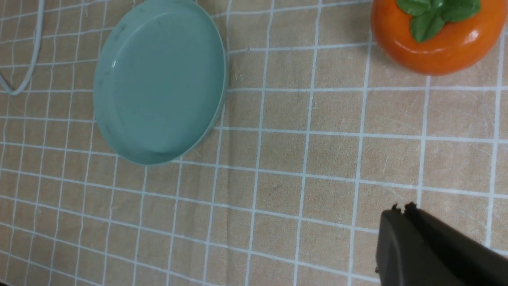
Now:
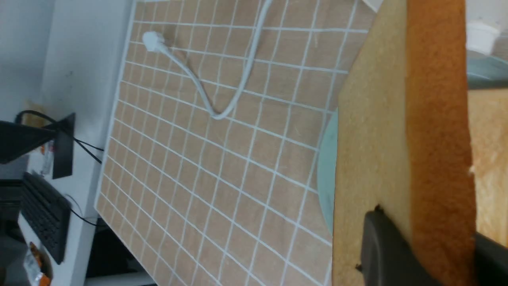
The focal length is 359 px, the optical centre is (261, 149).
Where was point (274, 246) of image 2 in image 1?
[75, 178]
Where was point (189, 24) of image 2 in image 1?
out of view
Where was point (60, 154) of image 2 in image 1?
out of view
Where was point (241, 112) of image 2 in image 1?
[36, 82]
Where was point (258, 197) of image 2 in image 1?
[58, 146]
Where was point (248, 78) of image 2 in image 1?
[39, 52]
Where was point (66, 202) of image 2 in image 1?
out of view
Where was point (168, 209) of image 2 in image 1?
out of view
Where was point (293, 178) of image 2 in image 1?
[82, 119]
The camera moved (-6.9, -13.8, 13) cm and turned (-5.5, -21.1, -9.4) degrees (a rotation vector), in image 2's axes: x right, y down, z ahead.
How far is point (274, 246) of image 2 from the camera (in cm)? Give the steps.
Match in image 1: (75, 178)
Lens distortion: small
Corrected for the turn = (75, 178) rotated by (5.5, 21.1, 9.4) degrees = (222, 125)
Shift in y = 125 − 246 = -121 px
Pixels from centre = 125 − 149 = -24 px
Depth = (focal length × move down − pixels from centre × move ahead) ÷ shift = (359 × (-13.8) − (-24) × 13) ÷ (-121) = (-4954.2 − (-312)) ÷ (-121) = -4642.2 ÷ (-121) = 38.4 cm
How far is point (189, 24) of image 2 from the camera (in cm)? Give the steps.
Match in image 1: out of view, so can't triangulate
Depth by eye ≈ 56.9 cm
